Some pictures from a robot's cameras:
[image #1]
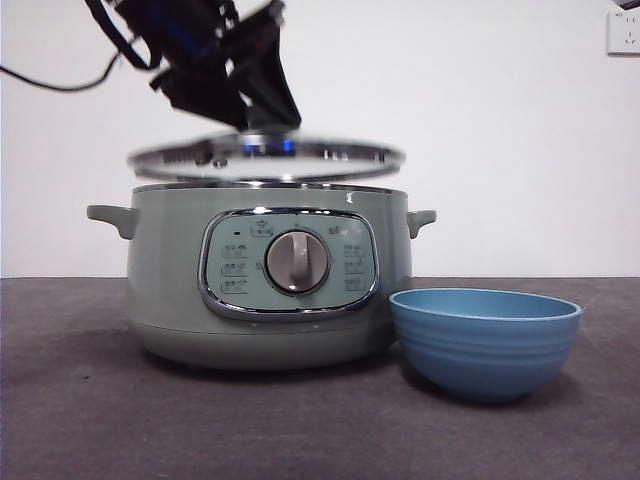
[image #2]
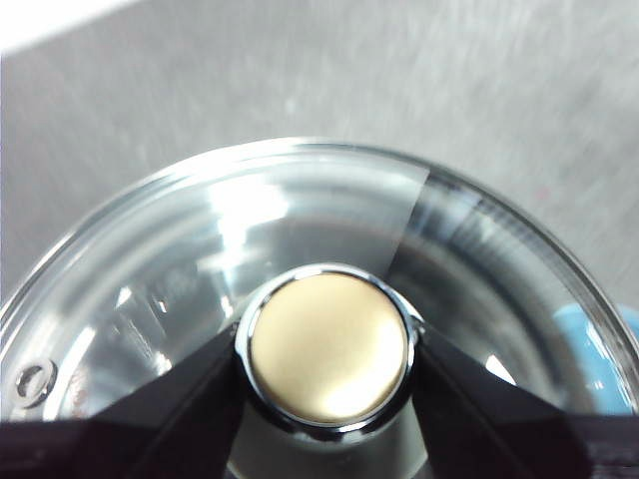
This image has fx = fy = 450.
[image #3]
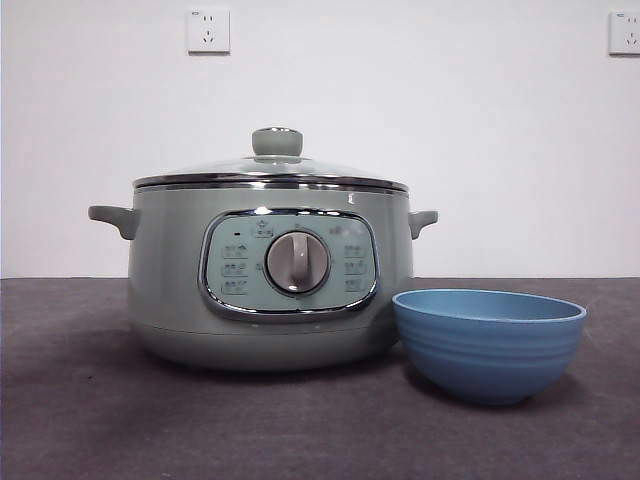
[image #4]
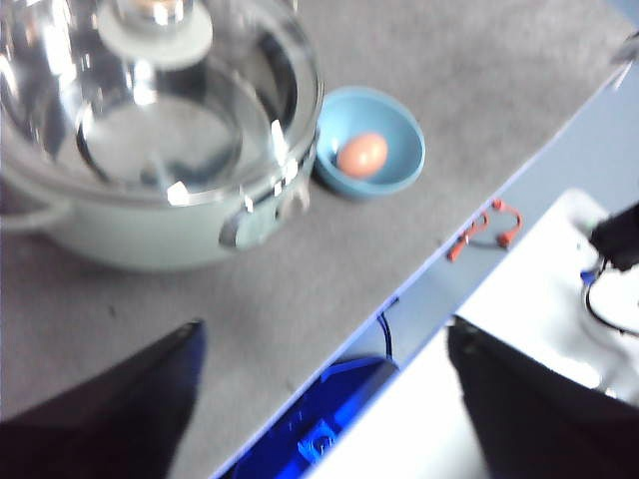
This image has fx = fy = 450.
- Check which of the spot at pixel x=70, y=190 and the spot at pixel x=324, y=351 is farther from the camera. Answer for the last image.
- the spot at pixel x=324, y=351
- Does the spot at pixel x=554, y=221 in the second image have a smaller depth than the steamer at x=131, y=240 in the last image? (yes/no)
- no
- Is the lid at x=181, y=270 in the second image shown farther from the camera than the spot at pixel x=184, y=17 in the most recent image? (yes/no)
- no
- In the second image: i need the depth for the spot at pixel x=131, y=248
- approximately 190 mm
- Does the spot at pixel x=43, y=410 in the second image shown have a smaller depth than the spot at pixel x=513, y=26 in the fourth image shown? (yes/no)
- yes
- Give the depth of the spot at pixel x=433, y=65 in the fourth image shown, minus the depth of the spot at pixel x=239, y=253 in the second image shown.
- 383 mm
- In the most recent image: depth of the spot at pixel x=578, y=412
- approximately 80 mm
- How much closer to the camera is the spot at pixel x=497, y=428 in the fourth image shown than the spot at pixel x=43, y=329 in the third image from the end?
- 68 mm
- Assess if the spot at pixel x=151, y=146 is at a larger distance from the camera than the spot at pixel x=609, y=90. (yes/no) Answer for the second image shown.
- no
